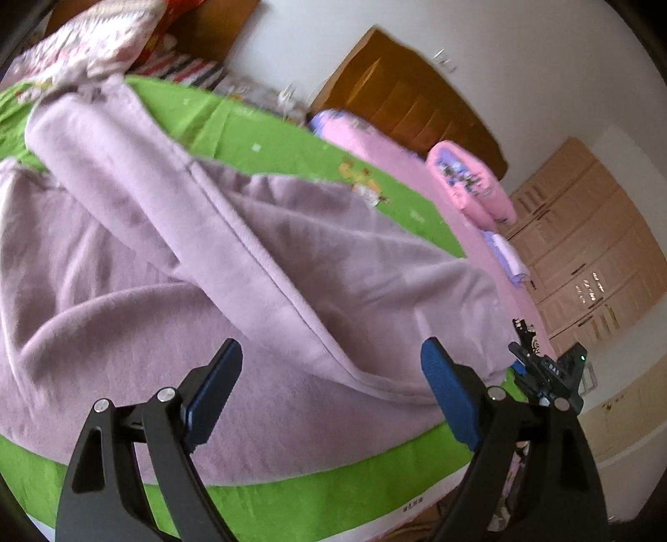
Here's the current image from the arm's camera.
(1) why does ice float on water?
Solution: Ice is less dense than liquid water.
(2) I'm trying to tell which is farther from the camera, the pink pillow near [471, 184] or point [271, 185].
Solution: The pink pillow near [471, 184].
(3) Between point [288, 139] and the wooden headboard near [409, 96], which is further from where the shot was taken?
Solution: The wooden headboard near [409, 96].
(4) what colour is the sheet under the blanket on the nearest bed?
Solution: bright green
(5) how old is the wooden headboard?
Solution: Can't tell its age from a photo.
(6) Please identify which of point [344, 89] and point [111, 264] is nearest the camera.
Solution: Point [111, 264].
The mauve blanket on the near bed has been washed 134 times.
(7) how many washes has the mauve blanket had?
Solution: 134 washes
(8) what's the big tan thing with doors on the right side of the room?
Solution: It's a wardrobe or set of cupboards.
(9) Which is further off, point [201, 229] or point [275, 140]?
Solution: Point [275, 140].
